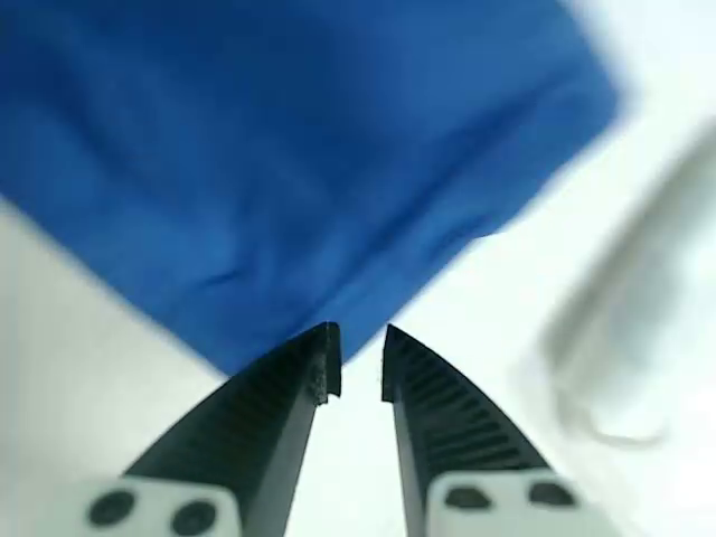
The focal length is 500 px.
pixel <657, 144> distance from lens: 16.6cm
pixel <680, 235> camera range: 16.4cm
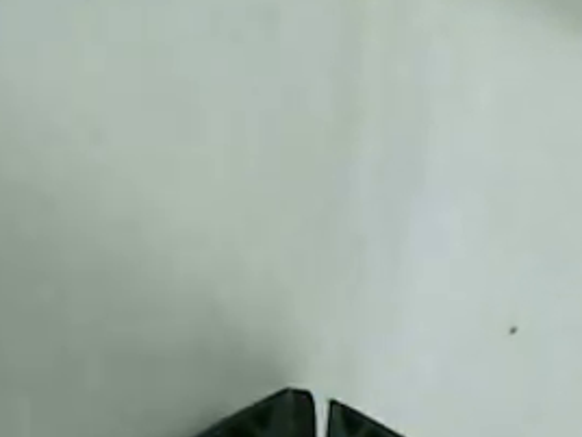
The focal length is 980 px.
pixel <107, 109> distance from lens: 12.2cm
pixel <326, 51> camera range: 12.8cm
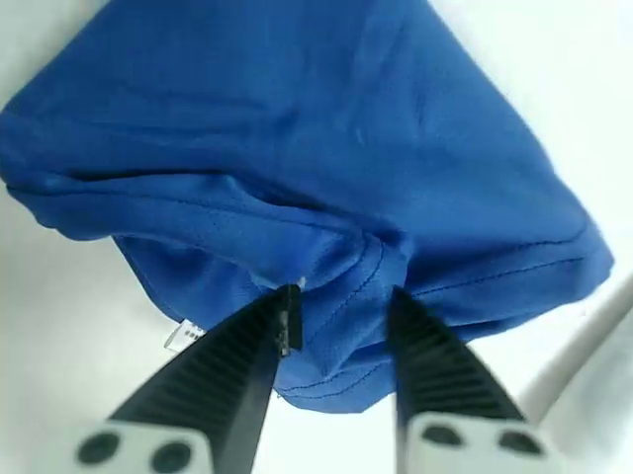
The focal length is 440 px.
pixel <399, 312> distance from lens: 12.0cm
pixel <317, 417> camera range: 19.9cm
